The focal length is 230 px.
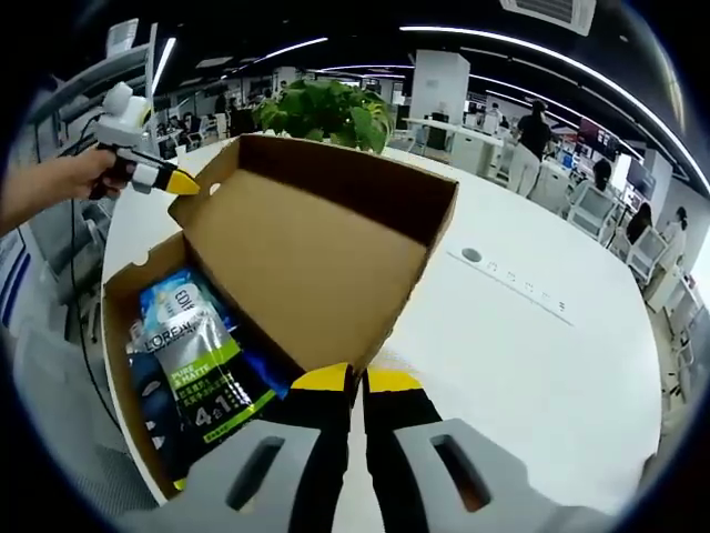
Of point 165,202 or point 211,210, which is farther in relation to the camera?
point 165,202

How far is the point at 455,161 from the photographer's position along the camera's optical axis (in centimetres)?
265.7

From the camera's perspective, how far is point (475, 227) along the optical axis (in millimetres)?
481

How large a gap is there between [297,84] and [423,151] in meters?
3.987

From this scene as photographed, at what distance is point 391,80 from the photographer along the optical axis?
181.85 inches

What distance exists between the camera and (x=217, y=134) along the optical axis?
3.915 m

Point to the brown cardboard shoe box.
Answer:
(115, 317)

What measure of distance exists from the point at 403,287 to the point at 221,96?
6590 mm

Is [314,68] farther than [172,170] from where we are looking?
Yes

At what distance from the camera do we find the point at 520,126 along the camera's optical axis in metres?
1.703

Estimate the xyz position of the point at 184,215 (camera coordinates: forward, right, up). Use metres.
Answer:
(0.254, -0.236, 0.064)

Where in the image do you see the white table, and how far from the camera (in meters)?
(533, 355), 0.235 meters

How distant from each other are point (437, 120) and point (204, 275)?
5183 mm

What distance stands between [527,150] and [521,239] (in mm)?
2182

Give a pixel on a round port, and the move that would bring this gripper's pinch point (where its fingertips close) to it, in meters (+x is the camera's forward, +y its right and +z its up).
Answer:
[472,254], offset (0.272, 0.205, 0.070)

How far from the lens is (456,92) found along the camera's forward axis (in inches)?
152.69

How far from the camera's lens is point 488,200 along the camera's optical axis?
62.1 cm

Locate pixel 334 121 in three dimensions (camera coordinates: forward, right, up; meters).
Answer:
(0.479, -0.051, 0.332)

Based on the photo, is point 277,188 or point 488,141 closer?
point 277,188

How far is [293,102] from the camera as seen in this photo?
16.74 inches
